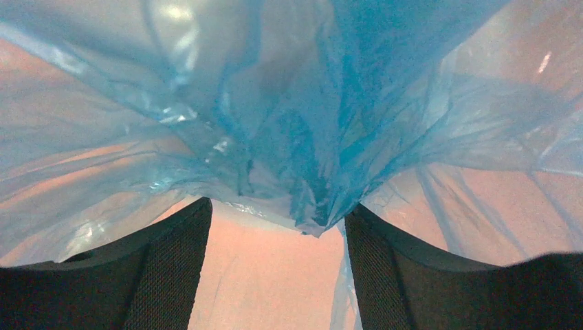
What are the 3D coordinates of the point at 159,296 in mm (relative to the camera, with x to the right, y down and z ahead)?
(-39, 40, 88)

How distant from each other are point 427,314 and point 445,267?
10 millimetres

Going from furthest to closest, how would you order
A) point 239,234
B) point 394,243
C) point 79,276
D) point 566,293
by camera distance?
point 239,234, point 394,243, point 79,276, point 566,293

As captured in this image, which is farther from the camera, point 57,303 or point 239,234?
point 239,234

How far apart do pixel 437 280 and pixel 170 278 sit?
0.263 ft

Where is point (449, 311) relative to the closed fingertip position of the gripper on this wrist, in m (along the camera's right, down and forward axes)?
(0.036, 0.008, -0.094)

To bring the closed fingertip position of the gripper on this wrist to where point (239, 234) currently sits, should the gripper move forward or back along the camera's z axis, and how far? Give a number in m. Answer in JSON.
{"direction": "forward", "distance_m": 0.071}

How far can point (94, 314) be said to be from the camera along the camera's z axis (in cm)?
6.0

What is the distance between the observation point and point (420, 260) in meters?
0.07

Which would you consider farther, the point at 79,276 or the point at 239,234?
the point at 239,234

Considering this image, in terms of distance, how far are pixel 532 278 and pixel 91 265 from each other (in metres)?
0.08

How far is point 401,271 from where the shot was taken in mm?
71

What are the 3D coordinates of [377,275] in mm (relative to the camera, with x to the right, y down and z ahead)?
(27, 34, 90)

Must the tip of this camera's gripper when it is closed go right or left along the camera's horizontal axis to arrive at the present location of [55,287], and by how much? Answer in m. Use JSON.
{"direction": "left", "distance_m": 0.034}

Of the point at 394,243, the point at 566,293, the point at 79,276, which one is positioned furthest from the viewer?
the point at 394,243

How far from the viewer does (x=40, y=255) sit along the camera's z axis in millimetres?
201

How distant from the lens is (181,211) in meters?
0.12

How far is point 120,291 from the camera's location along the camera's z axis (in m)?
0.07

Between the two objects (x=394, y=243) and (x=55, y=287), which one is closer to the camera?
(x=55, y=287)

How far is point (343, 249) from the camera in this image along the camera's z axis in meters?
0.23

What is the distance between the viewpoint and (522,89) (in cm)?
14.9

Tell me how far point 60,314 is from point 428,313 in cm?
7.1

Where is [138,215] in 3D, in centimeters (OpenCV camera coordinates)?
(-10.3, 3.6, 20.2)

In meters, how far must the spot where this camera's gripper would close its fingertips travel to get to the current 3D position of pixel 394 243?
0.07

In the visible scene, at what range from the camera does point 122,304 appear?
0.07m

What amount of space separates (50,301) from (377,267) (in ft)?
0.26

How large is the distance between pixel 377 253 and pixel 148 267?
0.07 m
